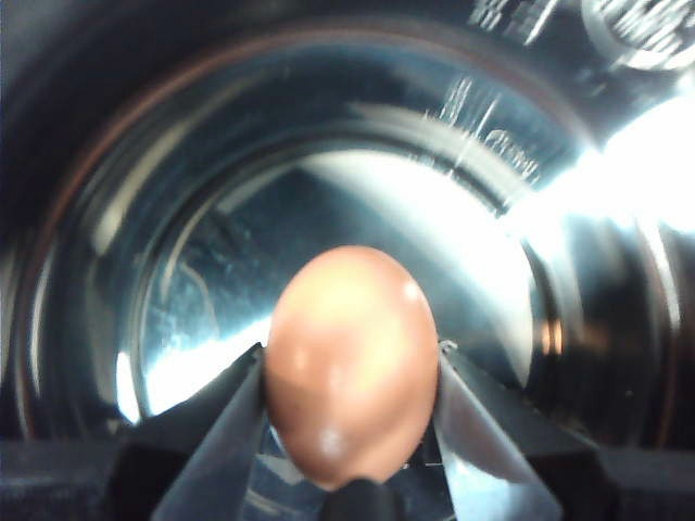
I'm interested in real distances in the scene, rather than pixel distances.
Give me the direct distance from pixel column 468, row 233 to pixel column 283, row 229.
around 60 millimeters
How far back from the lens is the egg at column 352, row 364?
around 101 millimeters
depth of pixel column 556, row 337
around 154 millimeters
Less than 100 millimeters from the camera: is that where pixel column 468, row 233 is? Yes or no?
no
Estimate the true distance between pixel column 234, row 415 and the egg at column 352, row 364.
around 25 millimeters
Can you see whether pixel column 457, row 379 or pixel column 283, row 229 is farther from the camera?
pixel column 283, row 229
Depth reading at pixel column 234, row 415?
around 96 millimeters
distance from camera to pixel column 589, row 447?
around 82 millimeters
